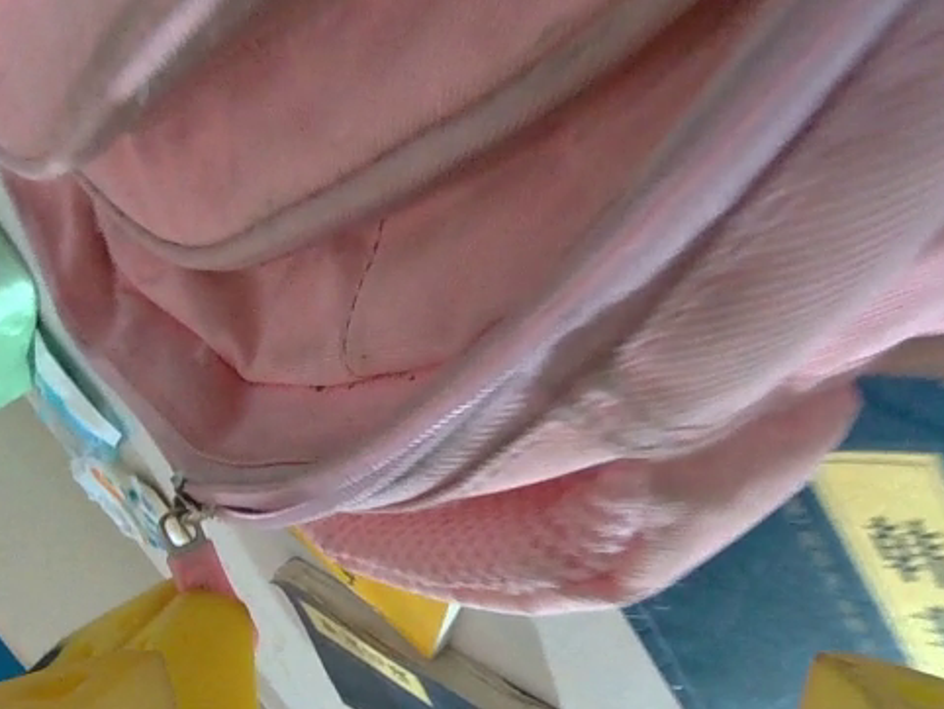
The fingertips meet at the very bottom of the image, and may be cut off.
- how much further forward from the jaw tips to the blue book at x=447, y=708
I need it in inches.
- 8 in more.
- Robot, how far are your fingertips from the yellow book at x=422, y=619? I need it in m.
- I estimate 0.25 m.
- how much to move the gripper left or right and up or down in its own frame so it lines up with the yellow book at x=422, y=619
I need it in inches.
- Move the gripper 1 in to the left and 6 in down.
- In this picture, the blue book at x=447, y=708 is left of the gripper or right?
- The answer is left.
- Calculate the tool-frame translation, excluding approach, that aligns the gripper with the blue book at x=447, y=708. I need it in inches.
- In the end effector's frame, pointing the fingers straight at the blue book at x=447, y=708 calls for a shift of 1 in to the left and 9 in down.
